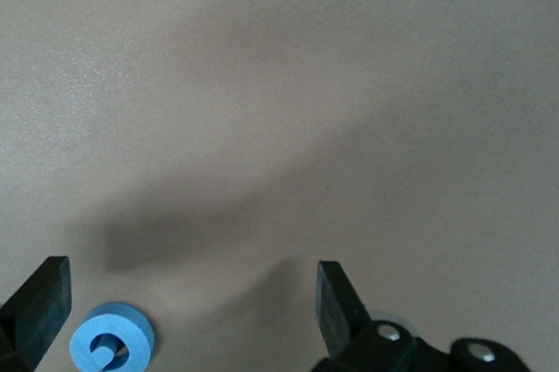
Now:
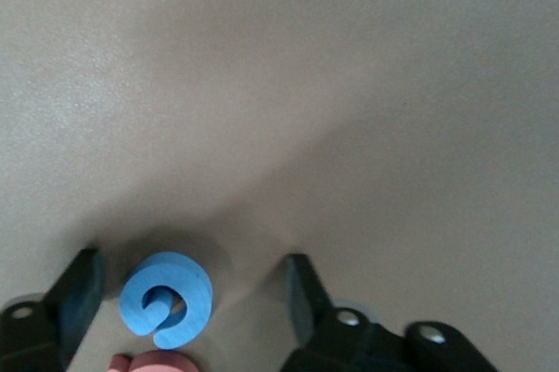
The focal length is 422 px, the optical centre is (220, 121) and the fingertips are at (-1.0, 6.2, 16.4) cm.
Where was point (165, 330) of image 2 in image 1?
[110, 371]
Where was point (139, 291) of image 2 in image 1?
[87, 336]
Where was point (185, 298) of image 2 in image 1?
[127, 346]
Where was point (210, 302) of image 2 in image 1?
[149, 348]
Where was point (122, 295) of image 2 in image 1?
[73, 338]
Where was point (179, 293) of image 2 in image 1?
[123, 341]
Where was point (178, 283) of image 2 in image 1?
[122, 332]
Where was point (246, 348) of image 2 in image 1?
out of view
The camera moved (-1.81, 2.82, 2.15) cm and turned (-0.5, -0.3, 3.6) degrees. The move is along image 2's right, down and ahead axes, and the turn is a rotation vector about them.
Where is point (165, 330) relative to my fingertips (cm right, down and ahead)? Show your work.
In image 1: (110, 371)
Lens distortion: small
Corrected for the turn = (110, 371) rotated by (0.5, 0.3, -3.6) degrees = (129, 372)
Disparity in y = 372 - 330 = 42 px
Pixels from centre = 372 - 121 = 251 px
Depth = (focal length × move down - pixels from centre × move ahead) / disparity = (422 × 2.82 - 251 × 2.15) / 42 = (1190.04 - 539.65) / 42 = 650.39 / 42 = 15.5 cm
Right of the camera = (x - centre x) × depth / focal length = (165 - 220) × 15.5 / 422 = -2.0 cm
Down from the camera = (y - centre y) × depth / focal length = (330 - 121) × 15.5 / 422 = 7.7 cm
Offset = (right, down, depth) - fingertips = (-2.0, 7.7, 15.5) - (-1.0, 6.2, 16.4) = (-1.0, 1.5, -0.9) cm
Would closing now pinch that exact spot? maybe
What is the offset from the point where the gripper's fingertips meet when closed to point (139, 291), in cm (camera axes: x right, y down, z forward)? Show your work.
In image 1: (87, 336)
Lens distortion: small
Corrected for the turn = (87, 336) rotated by (0.5, 0.3, -3.6) degrees = (104, 339)
Disparity in y = 339 - 291 = 48 px
Pixels from centre = 339 - 121 = 218 px
Depth = (focal length × move down - pixels from centre × move ahead) / disparity = (422 × 2.82 - 218 × 2.15) / 48 = (1190.04 - 468.7) / 48 = 721.34 / 48 = 15.0 cm
Right of the camera = (x - centre x) × depth / focal length = (139 - 220) × 15.0 / 422 = -2.9 cm
Down from the camera = (y - centre y) × depth / focal length = (291 - 121) × 15.0 / 422 = 6.0 cm
Offset = (right, down, depth) - fingertips = (-2.9, 6.0, 15.0) - (-1.0, 6.2, 16.4) = (-1.9, -0.2, -1.4) cm
Would closing now pinch that exact spot? yes
